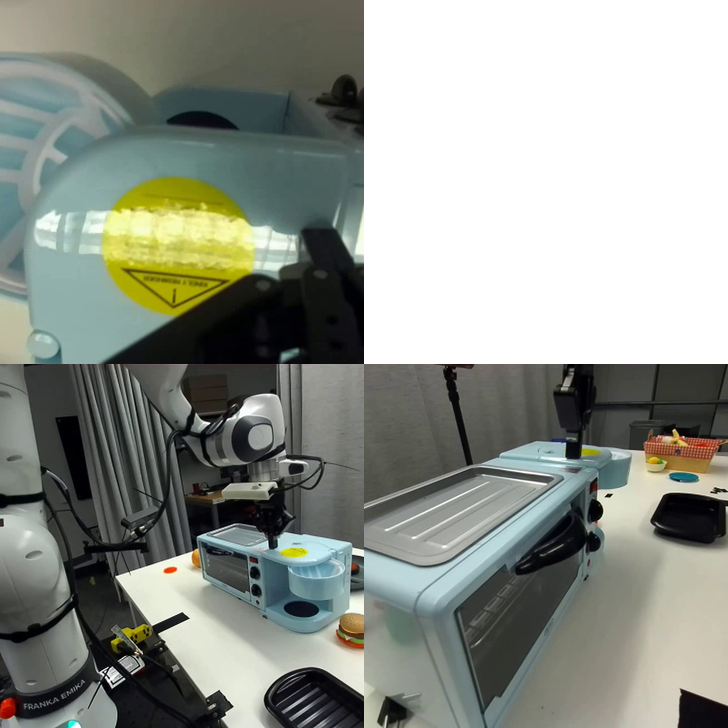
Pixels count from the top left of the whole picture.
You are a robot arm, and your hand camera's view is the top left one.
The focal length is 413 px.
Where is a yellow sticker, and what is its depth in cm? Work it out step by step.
Position in the image: (178, 241)
Endpoints: (111, 278), (235, 204)
Size in pixels = sqrt((235 - 111)**2 + (278 - 204)**2) = 144 px
True size ~ 6.4 cm
Distance from the camera = focal length * true size / size in pixels = 413 * 6.4 / 144 = 18.4 cm
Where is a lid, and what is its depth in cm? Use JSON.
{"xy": [194, 154], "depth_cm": 15.9}
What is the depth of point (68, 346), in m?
0.194
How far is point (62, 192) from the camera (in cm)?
16.5
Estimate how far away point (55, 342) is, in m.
0.192
